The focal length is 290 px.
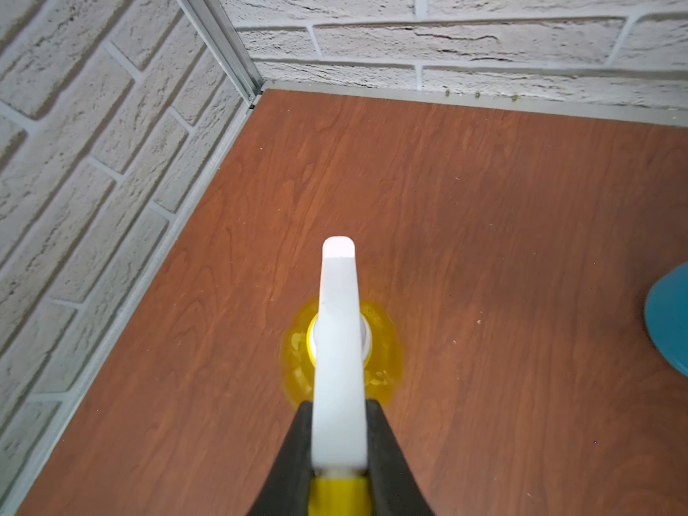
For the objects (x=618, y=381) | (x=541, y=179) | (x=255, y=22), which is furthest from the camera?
(x=255, y=22)

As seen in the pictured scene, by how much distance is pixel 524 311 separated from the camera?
0.818 ft

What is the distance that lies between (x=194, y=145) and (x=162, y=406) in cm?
35.1

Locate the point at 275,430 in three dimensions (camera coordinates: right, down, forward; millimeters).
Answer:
(-64, 150, 273)

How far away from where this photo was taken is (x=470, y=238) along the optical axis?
286 millimetres

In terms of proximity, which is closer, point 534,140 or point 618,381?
point 618,381

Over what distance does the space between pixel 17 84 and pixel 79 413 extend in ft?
1.114

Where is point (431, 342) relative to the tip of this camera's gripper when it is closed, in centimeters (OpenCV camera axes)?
(7.8, 2.1, 16.6)

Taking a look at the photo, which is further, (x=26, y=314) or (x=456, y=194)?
(x=26, y=314)

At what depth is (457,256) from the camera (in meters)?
0.283

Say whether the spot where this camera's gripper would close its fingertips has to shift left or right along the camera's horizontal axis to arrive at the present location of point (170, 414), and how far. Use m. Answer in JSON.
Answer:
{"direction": "left", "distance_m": 0.185}

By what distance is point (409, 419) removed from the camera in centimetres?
24.5

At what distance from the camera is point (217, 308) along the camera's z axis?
343 millimetres

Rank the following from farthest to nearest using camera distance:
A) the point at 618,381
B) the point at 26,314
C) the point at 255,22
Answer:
1. the point at 255,22
2. the point at 26,314
3. the point at 618,381

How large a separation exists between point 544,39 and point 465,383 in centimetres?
31.3

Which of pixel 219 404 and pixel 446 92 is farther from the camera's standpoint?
pixel 446 92

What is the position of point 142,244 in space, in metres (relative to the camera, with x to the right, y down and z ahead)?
(-0.300, -0.019, 0.427)

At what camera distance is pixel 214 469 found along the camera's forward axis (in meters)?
0.276

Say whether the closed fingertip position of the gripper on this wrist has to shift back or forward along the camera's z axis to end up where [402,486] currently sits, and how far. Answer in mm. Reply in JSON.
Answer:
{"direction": "back", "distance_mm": 34}

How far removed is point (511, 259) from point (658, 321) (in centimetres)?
10.0

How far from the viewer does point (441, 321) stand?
26.6cm

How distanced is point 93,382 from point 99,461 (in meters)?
0.086

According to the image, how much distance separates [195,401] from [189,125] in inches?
14.52

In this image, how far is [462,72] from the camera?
340mm

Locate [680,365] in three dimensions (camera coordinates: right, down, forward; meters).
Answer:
(0.226, 0.067, 0.197)

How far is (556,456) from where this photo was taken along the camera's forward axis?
210mm

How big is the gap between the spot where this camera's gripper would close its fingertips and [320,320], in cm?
3.1
